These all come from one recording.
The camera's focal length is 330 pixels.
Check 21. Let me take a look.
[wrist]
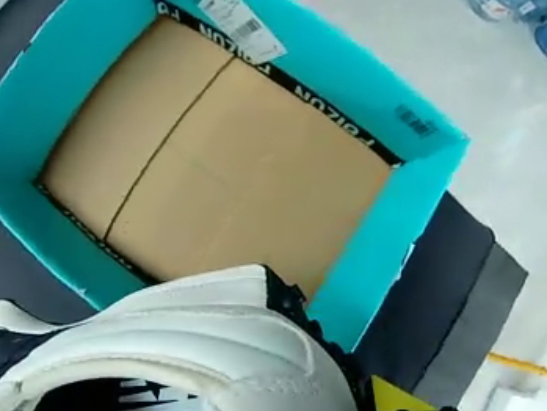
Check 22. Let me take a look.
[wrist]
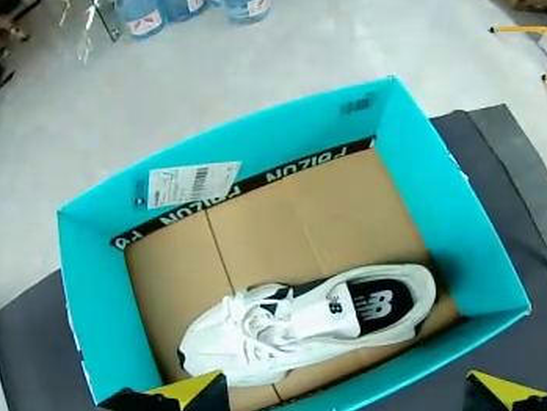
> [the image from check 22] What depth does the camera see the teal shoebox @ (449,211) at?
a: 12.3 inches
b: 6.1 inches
a: 12.3 inches
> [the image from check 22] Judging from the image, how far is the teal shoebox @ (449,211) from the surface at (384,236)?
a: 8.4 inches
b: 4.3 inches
b: 4.3 inches
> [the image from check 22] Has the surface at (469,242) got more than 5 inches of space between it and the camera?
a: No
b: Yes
b: Yes
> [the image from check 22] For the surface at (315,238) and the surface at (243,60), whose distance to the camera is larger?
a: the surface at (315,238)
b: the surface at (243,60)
b: the surface at (243,60)
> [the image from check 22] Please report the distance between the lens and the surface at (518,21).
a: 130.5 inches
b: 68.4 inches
b: 68.4 inches
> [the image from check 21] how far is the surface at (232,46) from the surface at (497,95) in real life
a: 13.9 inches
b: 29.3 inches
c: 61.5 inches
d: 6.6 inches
c: 61.5 inches
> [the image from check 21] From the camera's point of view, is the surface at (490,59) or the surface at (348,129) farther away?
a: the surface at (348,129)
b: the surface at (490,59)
b: the surface at (490,59)
